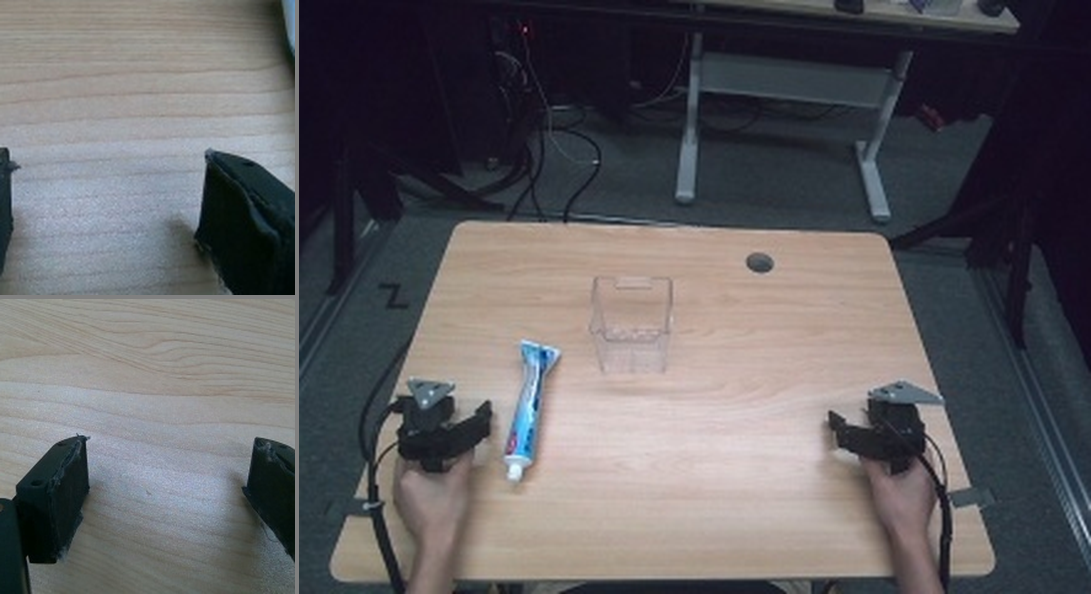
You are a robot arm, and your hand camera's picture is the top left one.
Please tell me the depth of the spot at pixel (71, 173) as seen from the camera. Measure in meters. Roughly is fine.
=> 0.12 m
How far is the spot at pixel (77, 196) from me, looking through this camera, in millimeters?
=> 114 mm
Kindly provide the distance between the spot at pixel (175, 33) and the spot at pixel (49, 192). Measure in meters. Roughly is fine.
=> 0.08 m
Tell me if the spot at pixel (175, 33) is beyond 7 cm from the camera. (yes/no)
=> yes
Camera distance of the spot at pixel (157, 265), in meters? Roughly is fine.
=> 0.11 m
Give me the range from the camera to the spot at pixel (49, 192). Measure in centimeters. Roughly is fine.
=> 11 cm
